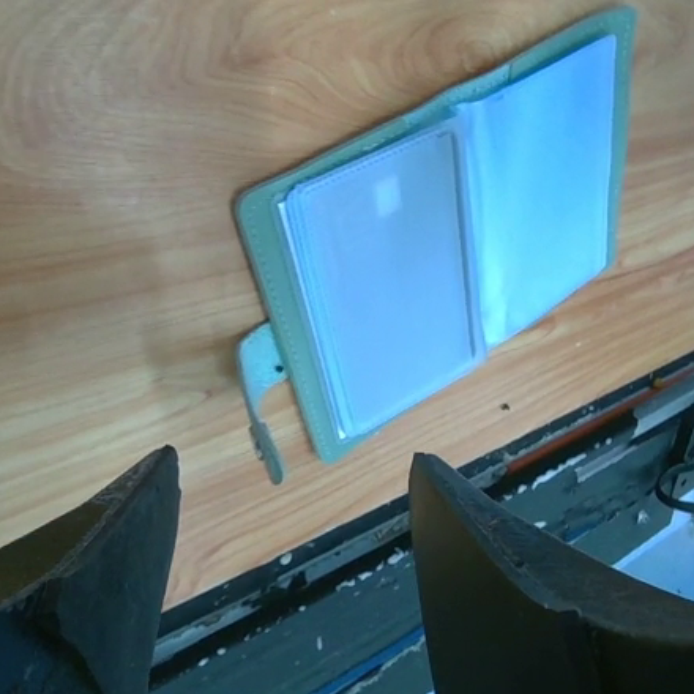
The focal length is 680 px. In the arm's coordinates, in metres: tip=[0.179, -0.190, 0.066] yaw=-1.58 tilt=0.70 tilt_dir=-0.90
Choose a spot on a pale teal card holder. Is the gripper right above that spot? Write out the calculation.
Pale teal card holder: pixel (432, 232)
Going straight down, the gripper lands at: (174, 361)
Offset right in the picture ≈ 0.086 m
Offset up in the picture ≈ 0.029 m
Picture right, in the arm's axes = (cos(yaw), sin(yaw)) = (cos(-1.58), sin(-1.58)) = (-0.009, -1.000)
Picture up, in the arm's axes = (-sin(yaw), cos(yaw)) = (1.000, -0.009)
Move = offset right × picture right + offset up × picture up = 0.086 × (-0.009, -1.000) + 0.029 × (1.000, -0.009) = (0.028, -0.086) m
Goal = tip + move = (0.179, -0.190) + (0.028, -0.086) = (0.207, -0.276) m
Length of the move = √(0.028² + (-0.086)²) = 0.090 m
Lined up (within 0.02 m)? 0.090 ≥ 0.02, so no
